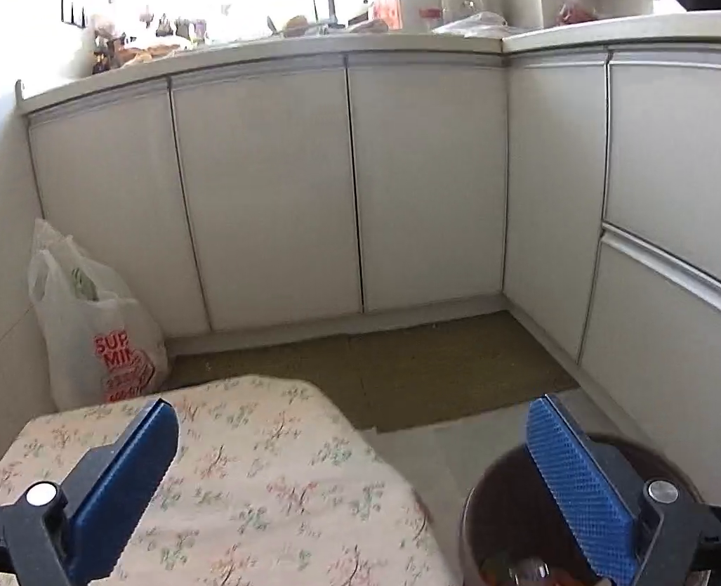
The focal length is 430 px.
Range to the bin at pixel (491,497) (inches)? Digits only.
15.5
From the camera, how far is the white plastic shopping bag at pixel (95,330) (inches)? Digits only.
32.3
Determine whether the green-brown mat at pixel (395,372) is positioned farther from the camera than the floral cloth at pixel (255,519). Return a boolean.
True
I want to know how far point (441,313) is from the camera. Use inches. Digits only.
47.8
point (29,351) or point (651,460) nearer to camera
point (651,460)
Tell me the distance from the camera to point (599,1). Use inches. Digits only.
40.9
